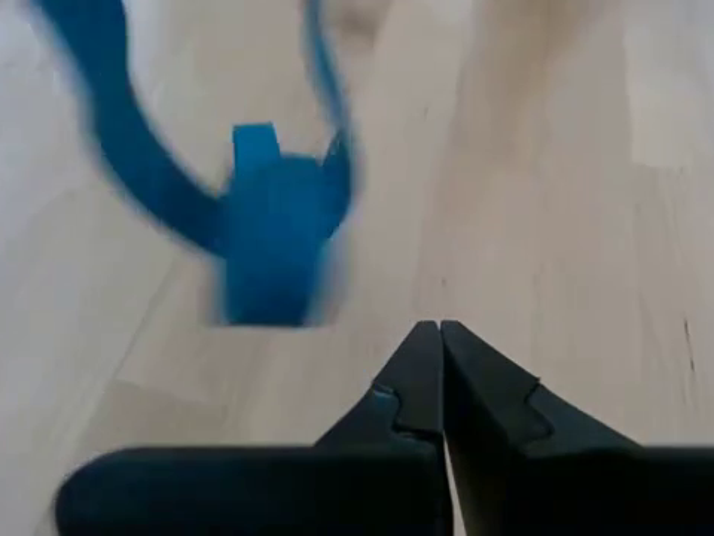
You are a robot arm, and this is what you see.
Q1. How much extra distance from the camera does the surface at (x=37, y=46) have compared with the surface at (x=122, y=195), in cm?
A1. around 4.0 centimeters

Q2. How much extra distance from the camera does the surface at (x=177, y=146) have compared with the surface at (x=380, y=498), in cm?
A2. around 18.3 centimeters

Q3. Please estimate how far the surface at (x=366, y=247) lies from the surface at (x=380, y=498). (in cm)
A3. around 16.6 centimeters

